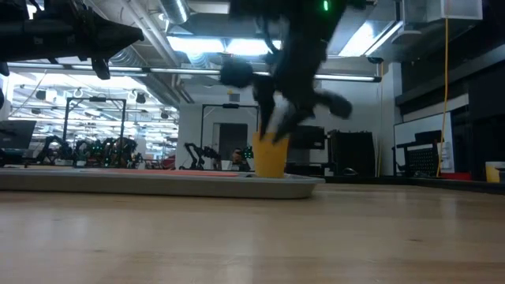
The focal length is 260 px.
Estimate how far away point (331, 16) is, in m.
0.290
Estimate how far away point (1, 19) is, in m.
0.384
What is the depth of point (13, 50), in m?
0.369
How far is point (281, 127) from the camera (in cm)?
37.8
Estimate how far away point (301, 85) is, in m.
0.324
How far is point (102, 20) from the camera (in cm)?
40.8
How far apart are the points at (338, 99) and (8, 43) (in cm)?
46.7
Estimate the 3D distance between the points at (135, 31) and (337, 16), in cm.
32.6
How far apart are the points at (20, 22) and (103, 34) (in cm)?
10.7
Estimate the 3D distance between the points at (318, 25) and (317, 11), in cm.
1.5
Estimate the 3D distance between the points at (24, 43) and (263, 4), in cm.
35.1
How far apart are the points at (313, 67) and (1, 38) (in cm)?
43.1
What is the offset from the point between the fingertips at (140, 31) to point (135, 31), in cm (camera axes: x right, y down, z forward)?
-0.5, 0.3, -1.0
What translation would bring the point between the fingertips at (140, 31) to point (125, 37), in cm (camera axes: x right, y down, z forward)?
-1.7, 1.7, -2.0
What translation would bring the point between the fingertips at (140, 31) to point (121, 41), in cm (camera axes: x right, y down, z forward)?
-2.7, 2.0, -1.0
